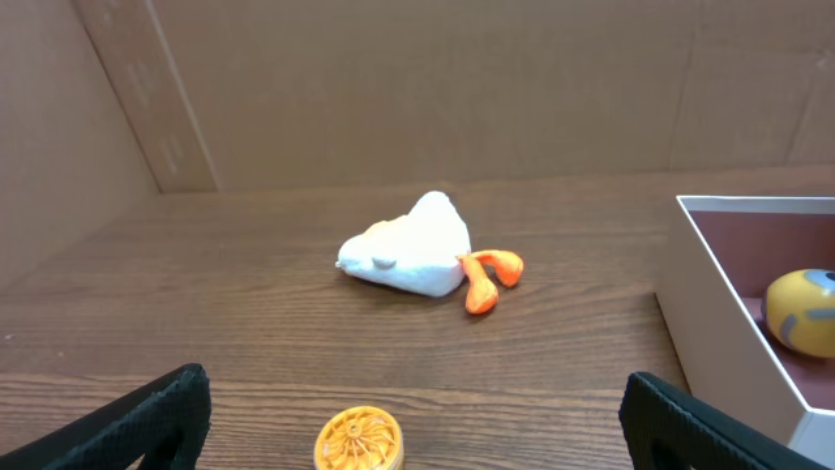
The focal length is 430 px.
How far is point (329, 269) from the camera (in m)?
0.450
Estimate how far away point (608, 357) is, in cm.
30.8
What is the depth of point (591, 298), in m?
0.366
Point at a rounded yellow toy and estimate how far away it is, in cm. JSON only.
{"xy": [799, 302], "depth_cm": 27.2}
